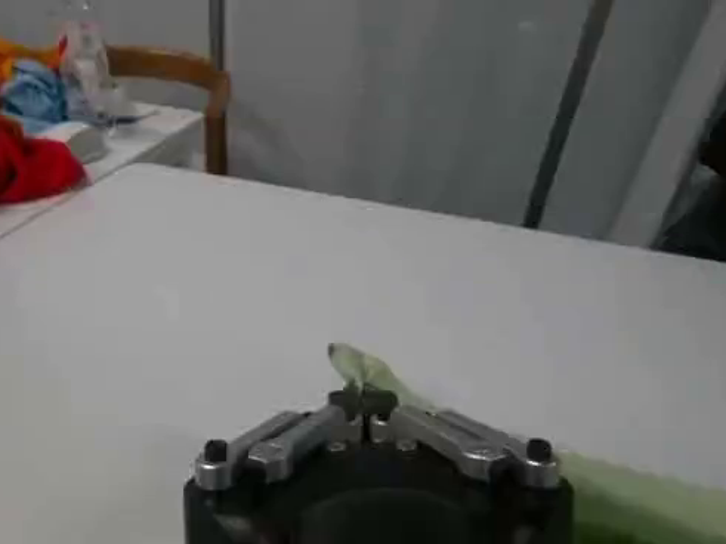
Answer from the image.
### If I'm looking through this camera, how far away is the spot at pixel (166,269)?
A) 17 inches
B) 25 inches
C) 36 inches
A

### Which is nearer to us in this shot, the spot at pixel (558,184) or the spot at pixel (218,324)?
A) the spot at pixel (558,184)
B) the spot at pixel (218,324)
B

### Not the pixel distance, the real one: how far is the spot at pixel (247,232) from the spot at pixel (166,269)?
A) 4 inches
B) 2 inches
A

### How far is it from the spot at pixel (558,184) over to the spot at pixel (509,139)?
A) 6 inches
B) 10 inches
B

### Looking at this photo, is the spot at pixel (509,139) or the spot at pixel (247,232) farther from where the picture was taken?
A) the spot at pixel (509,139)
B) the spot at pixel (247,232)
A

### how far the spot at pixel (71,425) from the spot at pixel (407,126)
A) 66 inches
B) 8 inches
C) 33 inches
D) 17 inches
A

